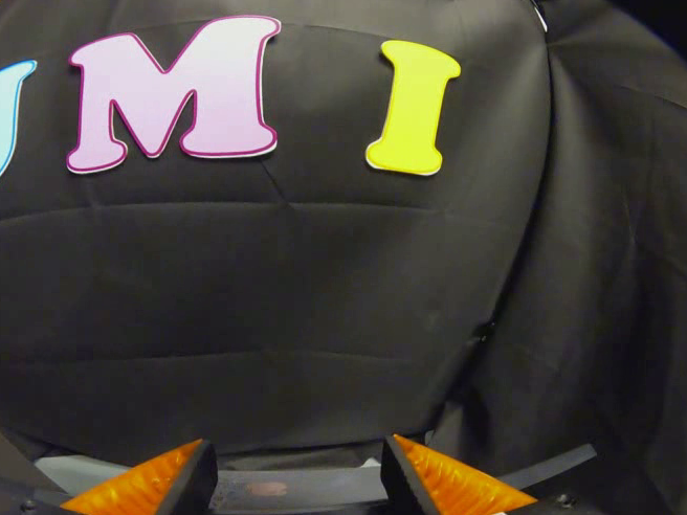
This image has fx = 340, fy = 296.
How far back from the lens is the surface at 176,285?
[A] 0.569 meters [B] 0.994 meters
[A] 0.569 meters
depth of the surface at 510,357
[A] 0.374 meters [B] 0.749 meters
[B] 0.749 meters
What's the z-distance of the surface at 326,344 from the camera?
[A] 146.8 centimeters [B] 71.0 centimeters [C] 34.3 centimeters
[B] 71.0 centimeters
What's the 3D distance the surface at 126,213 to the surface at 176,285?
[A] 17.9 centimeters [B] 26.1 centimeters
[A] 17.9 centimeters
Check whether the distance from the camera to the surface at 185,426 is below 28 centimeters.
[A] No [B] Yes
[A] No
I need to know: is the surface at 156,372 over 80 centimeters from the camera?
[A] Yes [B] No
[B] No
